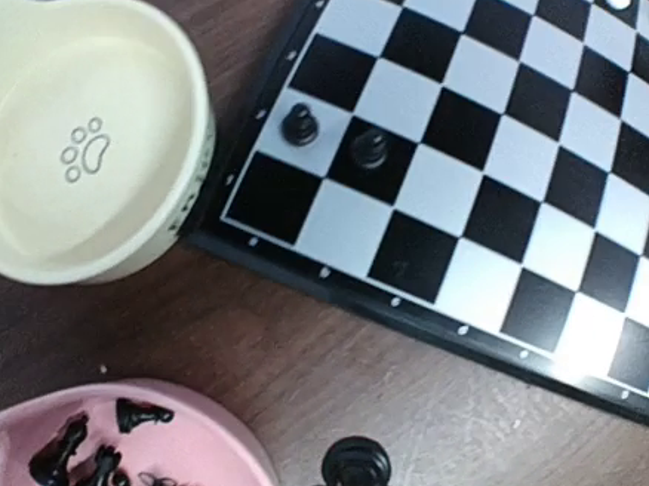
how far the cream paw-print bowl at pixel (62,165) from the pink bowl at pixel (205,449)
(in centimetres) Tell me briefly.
My estimate is 14.2 cm.
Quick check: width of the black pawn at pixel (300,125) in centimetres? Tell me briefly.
1.5 cm wide.
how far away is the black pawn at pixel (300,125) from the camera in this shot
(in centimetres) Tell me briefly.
Looks like 19.9 cm.
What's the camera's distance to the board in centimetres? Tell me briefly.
I'd estimate 21.6 cm.
